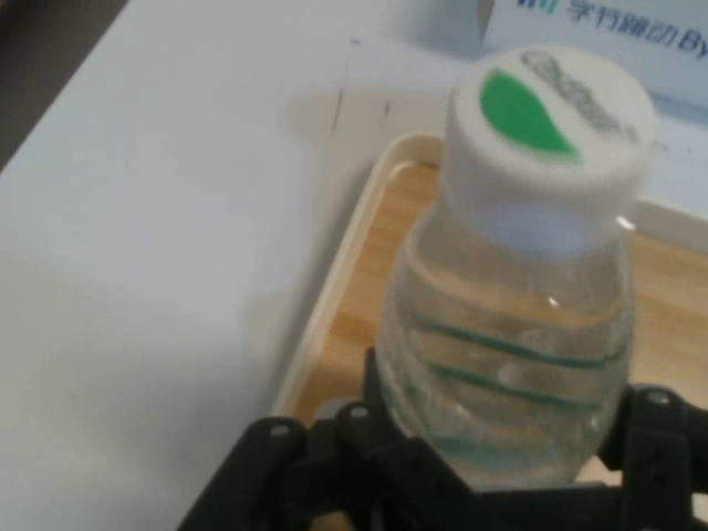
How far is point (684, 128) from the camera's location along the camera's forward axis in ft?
1.035

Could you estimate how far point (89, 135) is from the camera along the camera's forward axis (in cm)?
29.8

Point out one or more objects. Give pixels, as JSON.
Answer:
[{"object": "bottle", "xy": [531, 277]}]

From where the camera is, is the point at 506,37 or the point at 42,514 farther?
the point at 506,37

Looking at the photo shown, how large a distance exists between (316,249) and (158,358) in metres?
0.077

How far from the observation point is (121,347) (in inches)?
10.30

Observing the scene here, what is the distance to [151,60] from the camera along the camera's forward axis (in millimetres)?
315

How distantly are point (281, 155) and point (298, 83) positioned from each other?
0.040 meters

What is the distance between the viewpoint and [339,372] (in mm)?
260

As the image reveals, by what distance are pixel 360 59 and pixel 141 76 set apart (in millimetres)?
102

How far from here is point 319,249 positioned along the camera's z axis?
0.281 meters

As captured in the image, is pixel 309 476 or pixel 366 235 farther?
pixel 366 235

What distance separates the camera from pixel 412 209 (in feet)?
0.944

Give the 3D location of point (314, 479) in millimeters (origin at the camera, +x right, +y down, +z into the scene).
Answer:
(-8, 41, 127)

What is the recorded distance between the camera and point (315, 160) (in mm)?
299

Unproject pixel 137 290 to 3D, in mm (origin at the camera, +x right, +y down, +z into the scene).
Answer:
(-88, 10, 271)

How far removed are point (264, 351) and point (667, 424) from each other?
0.165 metres

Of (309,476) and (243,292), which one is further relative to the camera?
(243,292)
